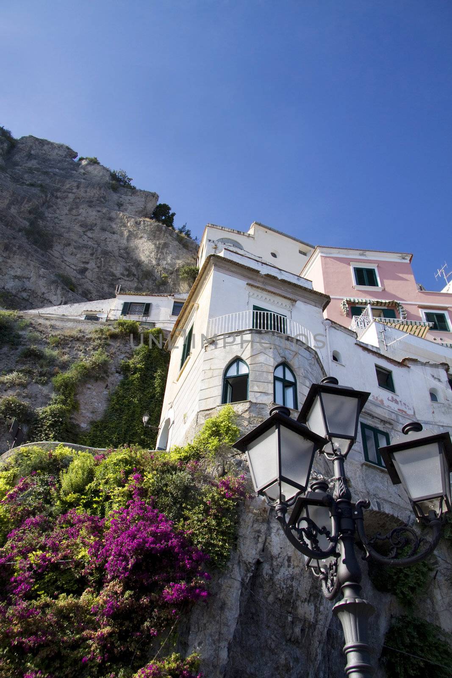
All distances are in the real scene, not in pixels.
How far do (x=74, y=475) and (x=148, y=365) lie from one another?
39.7 ft

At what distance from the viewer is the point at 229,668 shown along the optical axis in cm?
972

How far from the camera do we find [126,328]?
1062 inches

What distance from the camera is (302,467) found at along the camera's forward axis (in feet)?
19.5

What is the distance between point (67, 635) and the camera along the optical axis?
9.03 m

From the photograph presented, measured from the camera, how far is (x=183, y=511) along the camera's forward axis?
11.8 meters

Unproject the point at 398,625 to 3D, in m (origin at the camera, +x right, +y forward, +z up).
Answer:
(4.27, 13.71, -7.09)

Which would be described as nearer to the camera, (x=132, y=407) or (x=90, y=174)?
(x=132, y=407)

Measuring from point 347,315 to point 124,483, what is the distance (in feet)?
61.6

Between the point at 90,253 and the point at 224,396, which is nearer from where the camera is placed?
the point at 224,396

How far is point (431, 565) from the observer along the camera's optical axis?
14.8 m

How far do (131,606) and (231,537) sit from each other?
2561 millimetres

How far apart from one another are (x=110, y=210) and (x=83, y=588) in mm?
41422

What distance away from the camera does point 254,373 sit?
15258 mm

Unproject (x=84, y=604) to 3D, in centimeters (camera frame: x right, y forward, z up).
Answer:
(-245, 964, -461)

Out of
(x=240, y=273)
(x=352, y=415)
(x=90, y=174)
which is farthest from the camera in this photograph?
(x=90, y=174)

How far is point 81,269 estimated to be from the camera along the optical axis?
41.3 meters

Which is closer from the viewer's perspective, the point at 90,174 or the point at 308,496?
the point at 308,496

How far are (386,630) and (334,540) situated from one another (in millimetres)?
9976

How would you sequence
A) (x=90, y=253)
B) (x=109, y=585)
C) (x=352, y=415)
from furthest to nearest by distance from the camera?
(x=90, y=253), (x=109, y=585), (x=352, y=415)

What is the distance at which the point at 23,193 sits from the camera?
45781 mm

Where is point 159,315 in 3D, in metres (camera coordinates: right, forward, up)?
(-3.65, 30.23, 1.28)

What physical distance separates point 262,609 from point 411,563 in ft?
20.8
